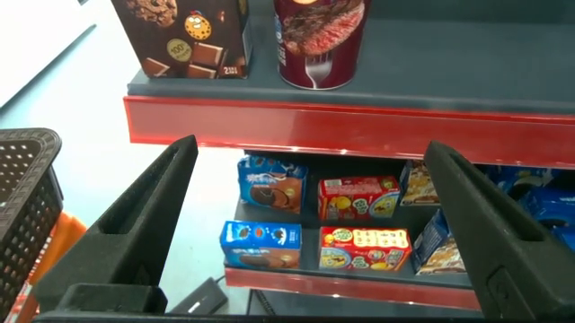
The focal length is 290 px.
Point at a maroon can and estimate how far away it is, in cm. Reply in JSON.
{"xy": [320, 25], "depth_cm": 19.4}
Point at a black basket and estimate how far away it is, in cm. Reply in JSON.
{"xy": [30, 194], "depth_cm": 25.4}
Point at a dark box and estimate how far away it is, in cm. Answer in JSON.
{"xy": [189, 34], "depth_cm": 21.5}
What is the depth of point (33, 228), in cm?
27.8
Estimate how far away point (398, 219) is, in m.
0.602
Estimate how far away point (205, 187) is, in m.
1.329
